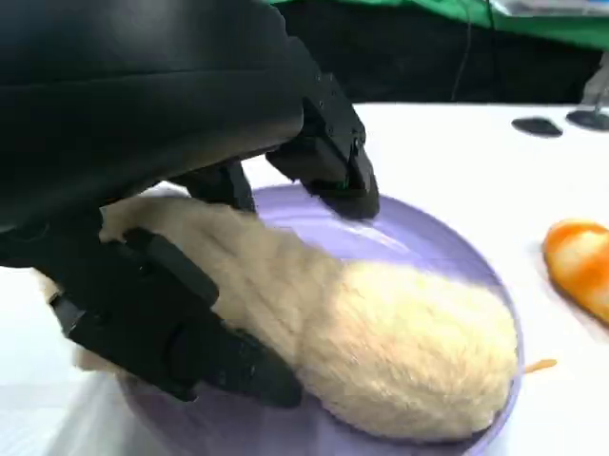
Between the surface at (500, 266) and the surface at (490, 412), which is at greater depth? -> surface at (500, 266)
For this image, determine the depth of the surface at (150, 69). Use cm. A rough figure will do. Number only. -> 6
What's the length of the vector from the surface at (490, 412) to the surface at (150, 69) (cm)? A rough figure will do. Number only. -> 14
